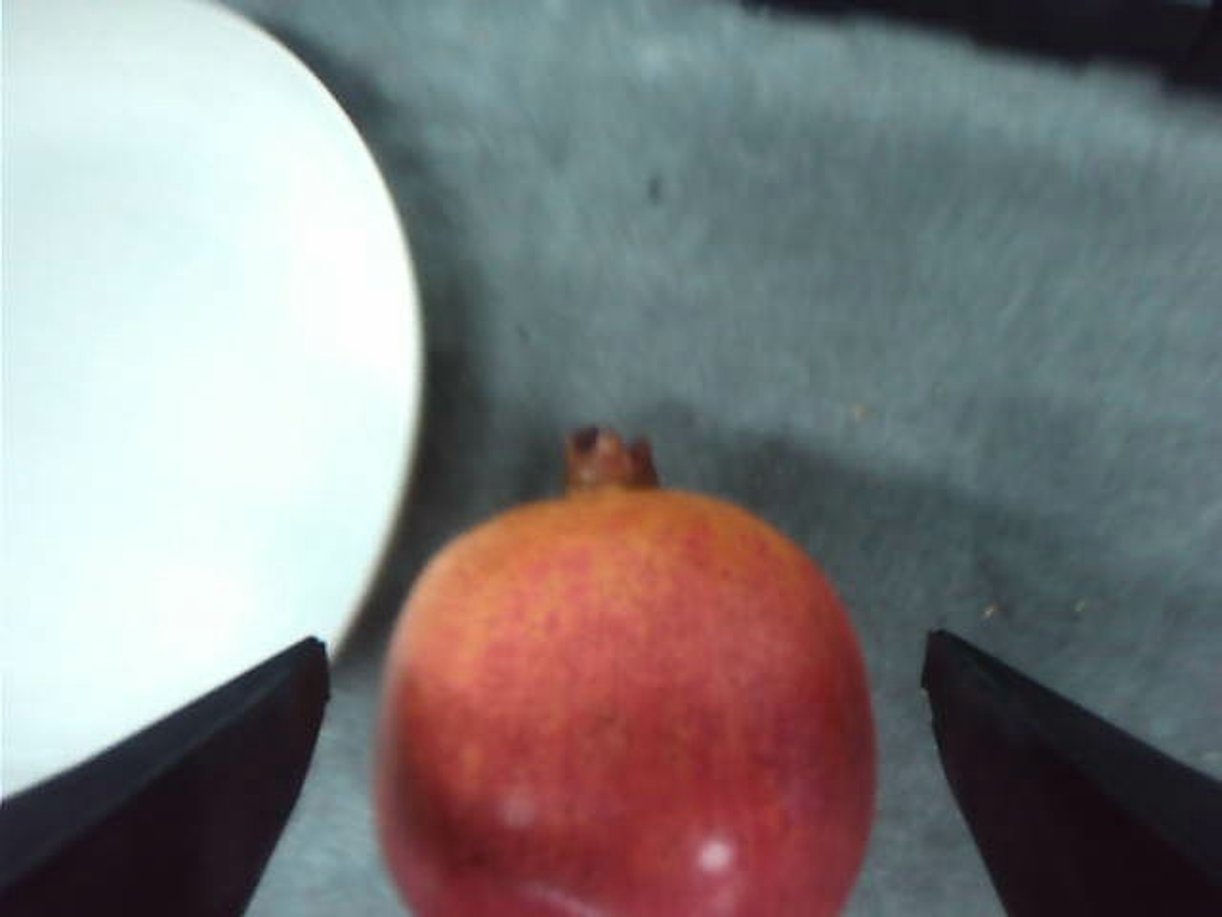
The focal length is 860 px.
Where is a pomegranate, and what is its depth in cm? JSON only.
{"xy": [625, 726], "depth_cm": 10.3}
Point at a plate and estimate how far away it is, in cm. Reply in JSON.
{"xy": [214, 310], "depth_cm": 20.5}
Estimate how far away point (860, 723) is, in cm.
11.8
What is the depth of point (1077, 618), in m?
0.163
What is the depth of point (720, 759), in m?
0.103
